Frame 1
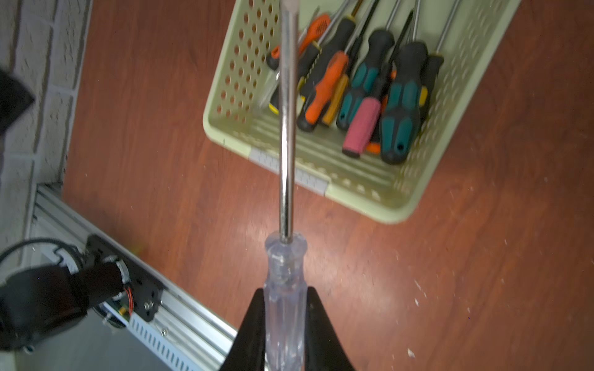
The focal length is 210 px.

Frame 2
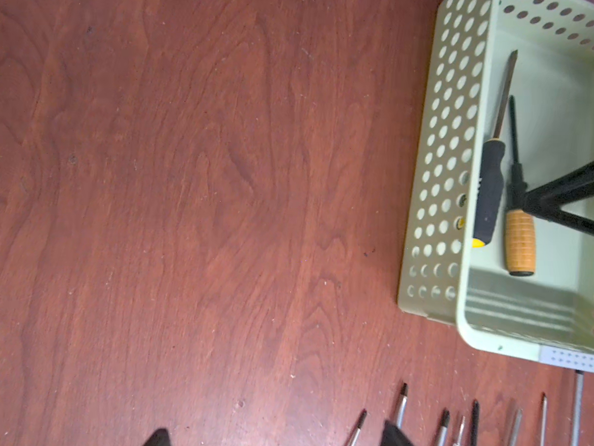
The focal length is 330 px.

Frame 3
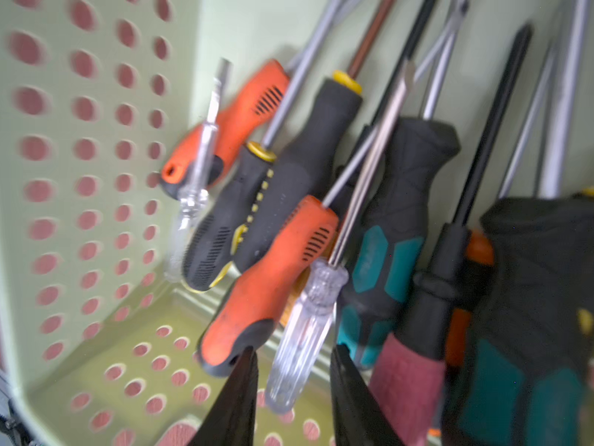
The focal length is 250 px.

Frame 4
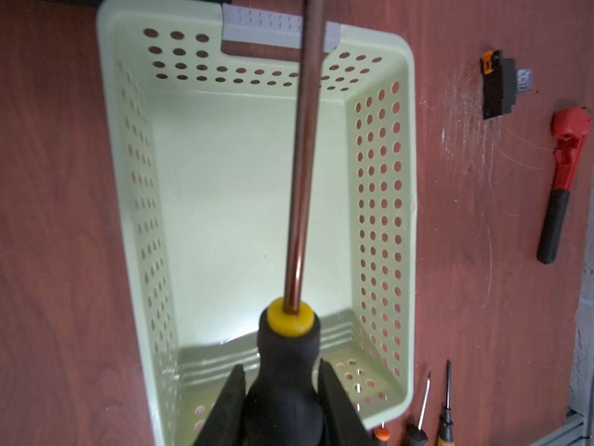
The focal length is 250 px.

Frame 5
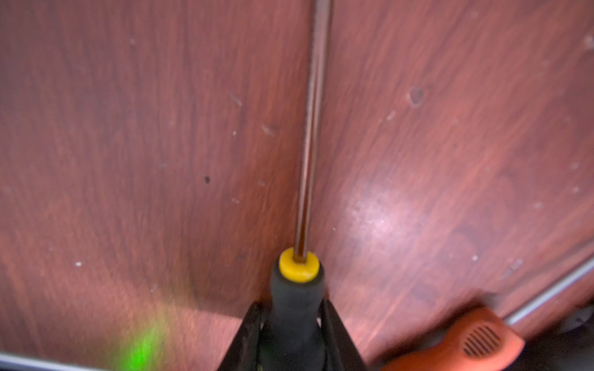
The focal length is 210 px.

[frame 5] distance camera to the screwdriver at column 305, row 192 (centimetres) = 6.5
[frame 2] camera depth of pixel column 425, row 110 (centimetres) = 30.9
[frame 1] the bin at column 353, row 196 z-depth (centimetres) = 16.9
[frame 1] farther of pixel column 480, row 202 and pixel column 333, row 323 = pixel column 333, row 323
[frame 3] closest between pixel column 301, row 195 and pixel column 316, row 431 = pixel column 301, row 195
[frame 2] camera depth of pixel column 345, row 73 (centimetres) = 30.3
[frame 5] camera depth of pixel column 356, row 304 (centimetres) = 9.1
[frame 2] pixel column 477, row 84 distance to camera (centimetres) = 24.5
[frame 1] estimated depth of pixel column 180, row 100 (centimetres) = 32.6
